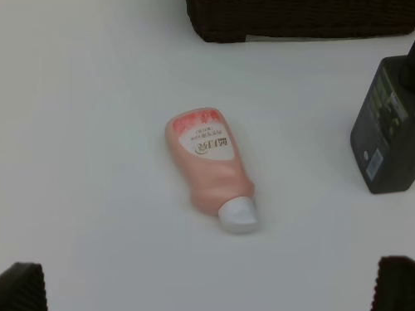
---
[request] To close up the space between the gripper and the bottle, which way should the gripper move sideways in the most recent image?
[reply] Right
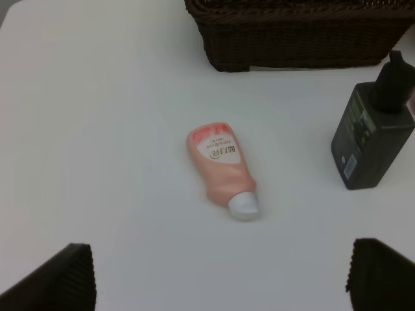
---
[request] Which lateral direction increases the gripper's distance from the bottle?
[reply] Left
